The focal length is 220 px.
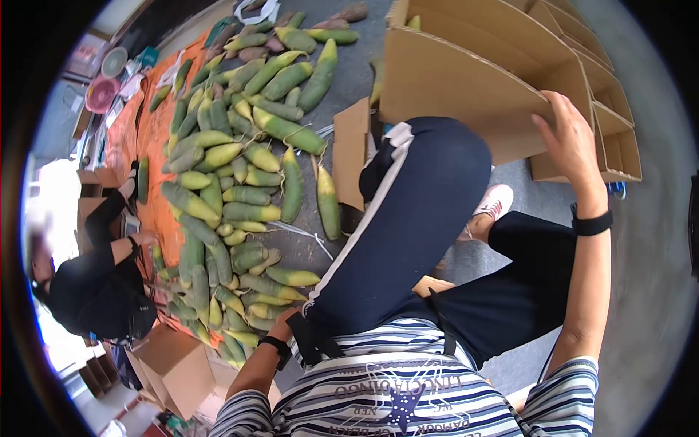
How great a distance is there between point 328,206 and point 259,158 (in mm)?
242

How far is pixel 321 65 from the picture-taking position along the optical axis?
1.798 feet

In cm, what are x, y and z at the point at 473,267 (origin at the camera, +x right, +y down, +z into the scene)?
(34.7, 12.8, 65.4)

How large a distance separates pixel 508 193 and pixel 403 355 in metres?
0.573

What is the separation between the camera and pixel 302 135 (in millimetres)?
587

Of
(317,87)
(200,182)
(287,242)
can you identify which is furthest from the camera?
(287,242)

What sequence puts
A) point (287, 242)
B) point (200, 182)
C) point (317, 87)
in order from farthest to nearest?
1. point (287, 242)
2. point (317, 87)
3. point (200, 182)

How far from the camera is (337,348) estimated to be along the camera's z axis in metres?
0.298

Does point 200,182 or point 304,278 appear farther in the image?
point 304,278

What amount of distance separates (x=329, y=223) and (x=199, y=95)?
2.153 feet

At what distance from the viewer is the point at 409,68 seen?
288mm

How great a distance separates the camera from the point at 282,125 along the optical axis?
0.571 meters

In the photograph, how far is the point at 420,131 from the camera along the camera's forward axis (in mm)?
209

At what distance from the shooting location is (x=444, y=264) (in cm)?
63.9

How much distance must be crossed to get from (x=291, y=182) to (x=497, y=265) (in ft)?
2.284

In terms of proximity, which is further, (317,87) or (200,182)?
(317,87)

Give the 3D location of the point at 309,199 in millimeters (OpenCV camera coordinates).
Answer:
(-174, -86, 672)

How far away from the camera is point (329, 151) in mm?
634

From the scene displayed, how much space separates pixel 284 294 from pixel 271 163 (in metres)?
0.406

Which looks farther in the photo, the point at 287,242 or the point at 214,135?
the point at 287,242

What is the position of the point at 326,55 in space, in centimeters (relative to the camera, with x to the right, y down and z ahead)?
(-12.4, -53.9, 54.2)

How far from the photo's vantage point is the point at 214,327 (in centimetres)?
59.2

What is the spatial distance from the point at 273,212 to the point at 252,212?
0.066m
